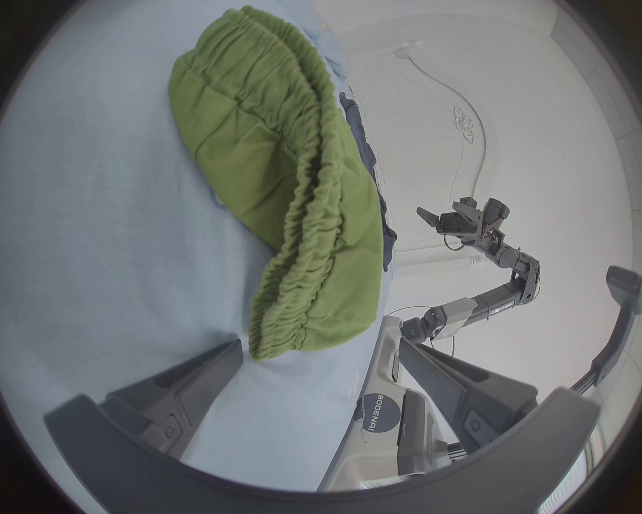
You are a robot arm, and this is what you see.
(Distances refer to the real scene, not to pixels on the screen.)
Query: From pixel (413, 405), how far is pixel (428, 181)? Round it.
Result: 35 inches
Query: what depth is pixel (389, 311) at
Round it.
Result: 26 inches
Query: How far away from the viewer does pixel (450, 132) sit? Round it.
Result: 25 inches
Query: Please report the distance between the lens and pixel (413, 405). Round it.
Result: 8 inches
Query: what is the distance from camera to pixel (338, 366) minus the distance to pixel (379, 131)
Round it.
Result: -24 inches
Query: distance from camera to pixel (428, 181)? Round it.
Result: 29 inches
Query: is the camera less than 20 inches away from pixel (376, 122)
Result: no
